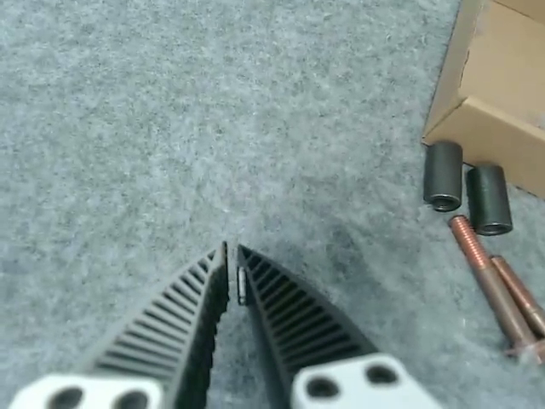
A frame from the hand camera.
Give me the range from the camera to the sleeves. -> 19.3 cm
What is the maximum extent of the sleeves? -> 3.8 cm
